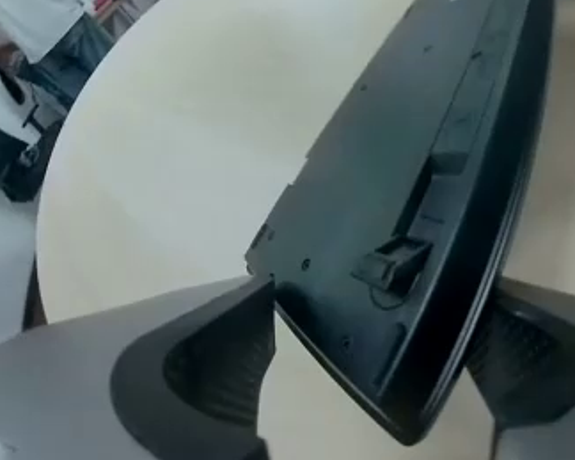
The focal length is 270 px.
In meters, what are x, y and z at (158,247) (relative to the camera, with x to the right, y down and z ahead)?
(-0.098, 0.016, 0.214)

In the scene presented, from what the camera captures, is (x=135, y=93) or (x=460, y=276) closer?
(x=460, y=276)

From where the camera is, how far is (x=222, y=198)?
0.198 m

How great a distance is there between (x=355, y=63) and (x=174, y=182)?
0.583 ft

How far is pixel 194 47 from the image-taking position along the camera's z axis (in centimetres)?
31.4

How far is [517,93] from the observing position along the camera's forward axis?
57 mm

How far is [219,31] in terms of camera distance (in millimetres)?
301

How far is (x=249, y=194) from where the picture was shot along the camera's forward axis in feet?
0.614

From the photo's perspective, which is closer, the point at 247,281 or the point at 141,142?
the point at 247,281

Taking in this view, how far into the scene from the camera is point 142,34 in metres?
0.456

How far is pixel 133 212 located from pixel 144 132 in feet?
0.320

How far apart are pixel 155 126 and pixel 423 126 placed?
0.282m

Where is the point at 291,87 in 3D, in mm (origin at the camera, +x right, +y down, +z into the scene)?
(-2, -113, 201)

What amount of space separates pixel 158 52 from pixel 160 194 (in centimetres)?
28.9

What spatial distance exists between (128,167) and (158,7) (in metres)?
0.516

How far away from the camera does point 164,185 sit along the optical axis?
0.234 m

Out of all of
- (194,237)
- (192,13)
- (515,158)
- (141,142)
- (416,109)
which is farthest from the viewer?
(192,13)

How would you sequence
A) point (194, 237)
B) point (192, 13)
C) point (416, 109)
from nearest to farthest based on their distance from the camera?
point (416, 109), point (194, 237), point (192, 13)

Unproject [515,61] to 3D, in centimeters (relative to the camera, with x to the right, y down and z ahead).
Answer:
(7.6, -5.6, 5.7)

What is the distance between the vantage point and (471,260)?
61mm

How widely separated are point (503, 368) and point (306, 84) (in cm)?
21.4

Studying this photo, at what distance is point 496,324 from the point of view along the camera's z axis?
0.062 metres

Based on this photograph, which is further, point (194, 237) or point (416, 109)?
point (194, 237)
